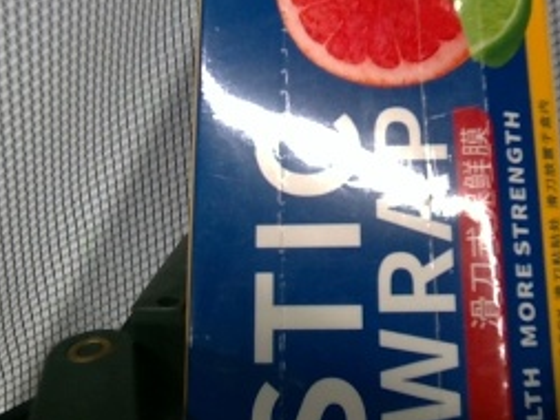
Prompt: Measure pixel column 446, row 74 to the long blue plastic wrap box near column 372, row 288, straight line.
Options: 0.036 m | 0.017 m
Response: 0.036 m

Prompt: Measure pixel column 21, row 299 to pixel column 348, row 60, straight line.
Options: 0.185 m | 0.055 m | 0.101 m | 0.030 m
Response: 0.185 m

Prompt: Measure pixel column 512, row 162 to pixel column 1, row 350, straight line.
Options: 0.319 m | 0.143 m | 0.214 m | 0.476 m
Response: 0.214 m

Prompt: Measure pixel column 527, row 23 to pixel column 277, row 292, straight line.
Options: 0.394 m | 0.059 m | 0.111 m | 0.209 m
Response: 0.059 m

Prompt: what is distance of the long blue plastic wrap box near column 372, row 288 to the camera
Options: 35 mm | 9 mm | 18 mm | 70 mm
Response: 70 mm

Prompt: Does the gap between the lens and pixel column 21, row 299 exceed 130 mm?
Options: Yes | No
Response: Yes

